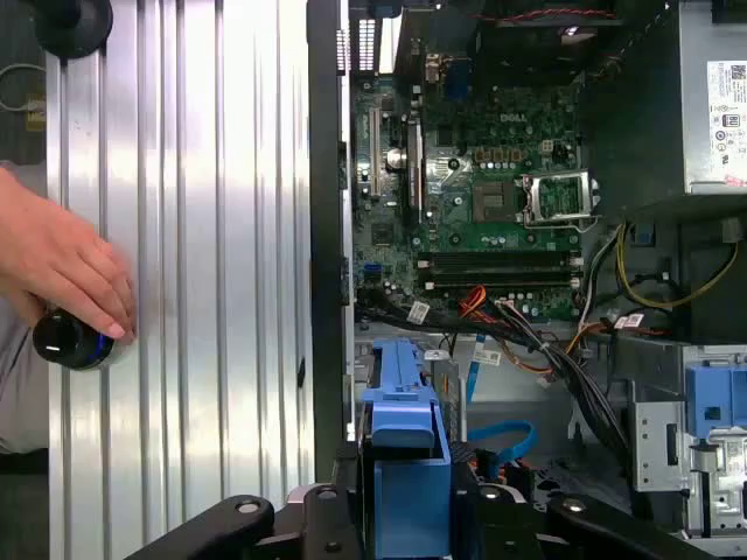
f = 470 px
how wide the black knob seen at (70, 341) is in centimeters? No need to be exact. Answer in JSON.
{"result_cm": 4}
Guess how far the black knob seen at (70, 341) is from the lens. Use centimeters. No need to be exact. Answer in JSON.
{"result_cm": 41}
